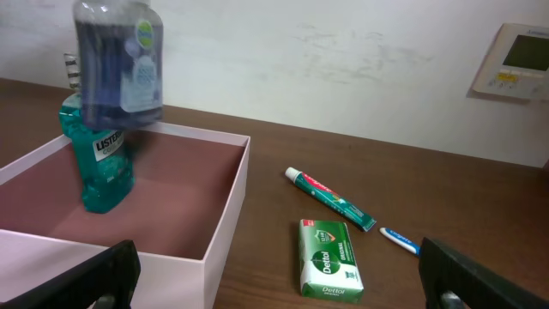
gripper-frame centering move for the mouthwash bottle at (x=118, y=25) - left: 12.2 centimetres, then up: 7.3 centimetres
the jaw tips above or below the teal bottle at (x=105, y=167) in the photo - below
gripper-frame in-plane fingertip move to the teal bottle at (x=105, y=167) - left: 18.1 centimetres, then down: 6.7 centimetres
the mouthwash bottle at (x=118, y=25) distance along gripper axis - 16.8 centimetres
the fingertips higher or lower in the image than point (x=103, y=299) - higher
